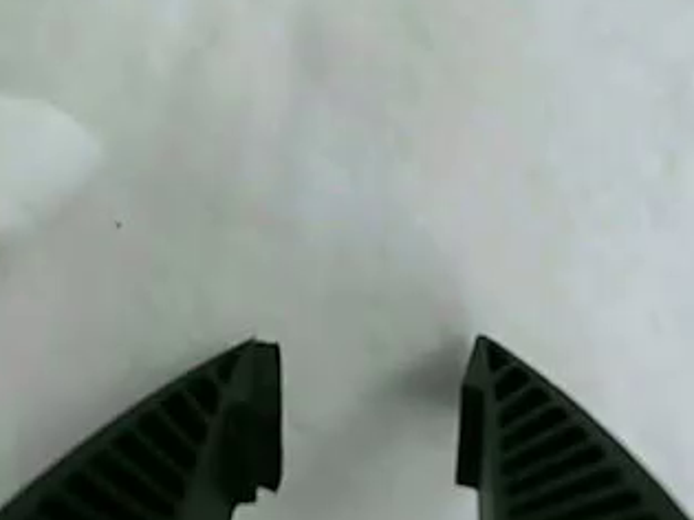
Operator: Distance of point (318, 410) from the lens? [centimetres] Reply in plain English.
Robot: From the lens, point (318, 410) is about 13.4 centimetres away.
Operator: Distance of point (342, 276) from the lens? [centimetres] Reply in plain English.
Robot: From the lens, point (342, 276) is about 13.1 centimetres away.
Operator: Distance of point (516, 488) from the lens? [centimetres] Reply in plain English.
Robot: From the lens, point (516, 488) is about 10.0 centimetres away.
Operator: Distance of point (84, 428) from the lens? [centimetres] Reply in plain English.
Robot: From the lens, point (84, 428) is about 13.6 centimetres away.
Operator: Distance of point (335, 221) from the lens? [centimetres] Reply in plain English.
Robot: From the lens, point (335, 221) is about 13.0 centimetres away.
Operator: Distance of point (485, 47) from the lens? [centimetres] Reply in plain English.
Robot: From the lens, point (485, 47) is about 12.5 centimetres away.
